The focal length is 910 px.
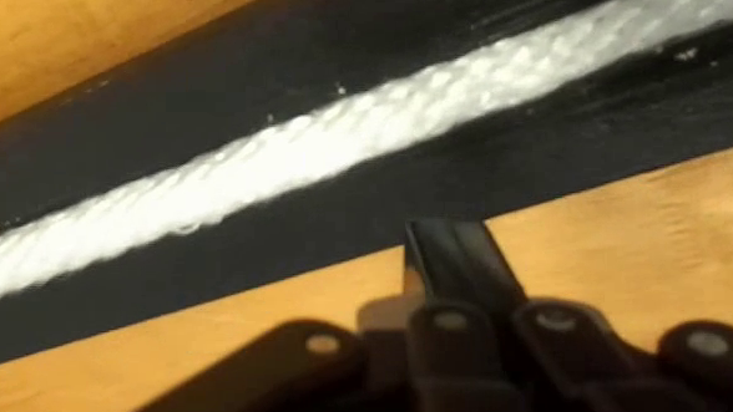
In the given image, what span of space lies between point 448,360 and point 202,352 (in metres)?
0.239

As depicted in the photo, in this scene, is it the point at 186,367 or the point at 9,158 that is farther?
the point at 186,367

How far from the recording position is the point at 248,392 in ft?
0.358

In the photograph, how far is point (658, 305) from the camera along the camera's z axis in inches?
11.49

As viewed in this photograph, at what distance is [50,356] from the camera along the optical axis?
14.29 inches

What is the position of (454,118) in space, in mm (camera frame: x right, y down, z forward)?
(19, -19, 204)

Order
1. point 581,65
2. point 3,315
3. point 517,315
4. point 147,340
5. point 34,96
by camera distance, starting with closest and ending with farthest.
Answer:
point 517,315
point 581,65
point 3,315
point 34,96
point 147,340

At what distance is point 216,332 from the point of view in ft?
1.105

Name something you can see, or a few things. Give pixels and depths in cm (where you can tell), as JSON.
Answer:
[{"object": "black bar", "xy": [610, 118], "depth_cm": 19.8}, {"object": "white rope", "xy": [287, 162]}]

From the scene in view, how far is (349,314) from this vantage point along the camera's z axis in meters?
0.319

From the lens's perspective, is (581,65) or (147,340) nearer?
(581,65)

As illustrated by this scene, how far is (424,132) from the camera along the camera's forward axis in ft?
0.681

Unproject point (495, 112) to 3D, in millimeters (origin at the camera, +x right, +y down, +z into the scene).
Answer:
(28, -21, 202)

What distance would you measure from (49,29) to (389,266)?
13.3 centimetres

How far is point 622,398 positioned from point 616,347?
22mm

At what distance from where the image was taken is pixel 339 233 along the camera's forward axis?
0.229m

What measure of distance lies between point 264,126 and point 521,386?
0.111 m

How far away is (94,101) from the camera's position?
222 mm
